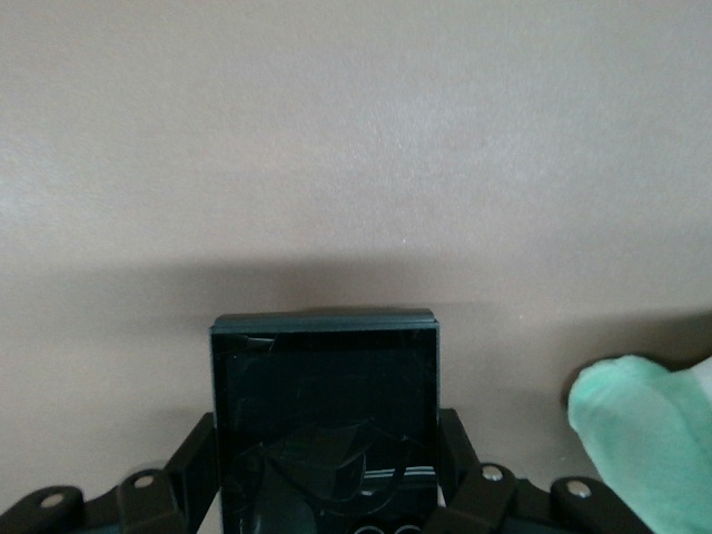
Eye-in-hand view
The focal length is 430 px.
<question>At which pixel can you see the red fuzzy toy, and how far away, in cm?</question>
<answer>I don't see the red fuzzy toy anywhere in the frame.</answer>
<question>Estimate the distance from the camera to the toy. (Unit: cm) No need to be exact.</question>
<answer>Roughly 13 centimeters from the viewpoint.</answer>
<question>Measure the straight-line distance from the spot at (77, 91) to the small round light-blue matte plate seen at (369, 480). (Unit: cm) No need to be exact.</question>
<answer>I don't see any small round light-blue matte plate in this image.</answer>
